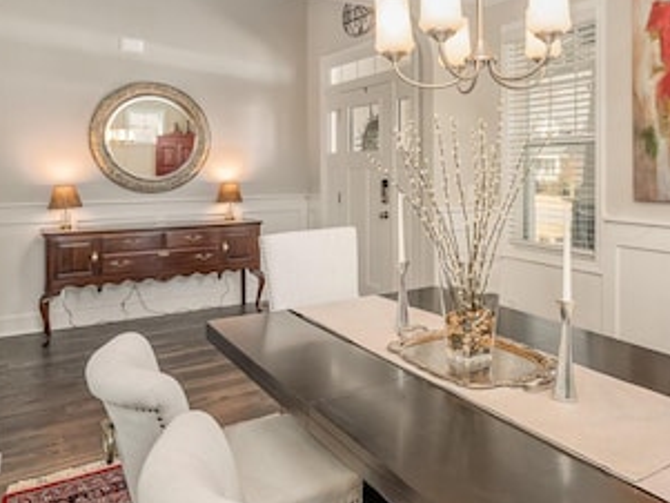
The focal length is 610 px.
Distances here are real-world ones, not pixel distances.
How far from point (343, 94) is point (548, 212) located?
2.71 m

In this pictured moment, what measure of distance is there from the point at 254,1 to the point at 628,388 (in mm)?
5332

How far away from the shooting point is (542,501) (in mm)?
1117

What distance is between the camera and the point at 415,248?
4564 millimetres

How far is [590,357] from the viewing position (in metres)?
1.82

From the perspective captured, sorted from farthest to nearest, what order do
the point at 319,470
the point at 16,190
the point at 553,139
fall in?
the point at 16,190
the point at 553,139
the point at 319,470

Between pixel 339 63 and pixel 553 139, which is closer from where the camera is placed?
pixel 553 139

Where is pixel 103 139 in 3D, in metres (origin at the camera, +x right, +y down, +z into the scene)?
(-1.87, -0.97, 5.43)

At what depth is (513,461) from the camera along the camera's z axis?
4.16ft

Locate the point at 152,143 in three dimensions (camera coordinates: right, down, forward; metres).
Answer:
(-1.53, -0.97, 5.59)

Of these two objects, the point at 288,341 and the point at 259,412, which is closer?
the point at 288,341

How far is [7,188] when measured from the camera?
5229 millimetres

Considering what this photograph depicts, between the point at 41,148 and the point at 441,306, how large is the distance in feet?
13.3

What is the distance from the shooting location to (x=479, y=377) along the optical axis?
67.7 inches

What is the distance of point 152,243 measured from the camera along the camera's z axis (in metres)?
5.23

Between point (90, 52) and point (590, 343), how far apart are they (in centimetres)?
485

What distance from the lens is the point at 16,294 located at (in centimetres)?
533

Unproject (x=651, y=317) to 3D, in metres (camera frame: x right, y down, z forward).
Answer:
(1.66, 0.35, 3.02)

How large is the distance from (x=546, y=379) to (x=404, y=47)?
1076 mm

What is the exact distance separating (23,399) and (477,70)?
3.25 meters

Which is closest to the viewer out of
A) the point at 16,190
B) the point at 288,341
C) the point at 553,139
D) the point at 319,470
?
the point at 319,470

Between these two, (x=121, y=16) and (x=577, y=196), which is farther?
(x=121, y=16)

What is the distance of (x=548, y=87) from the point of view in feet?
11.8
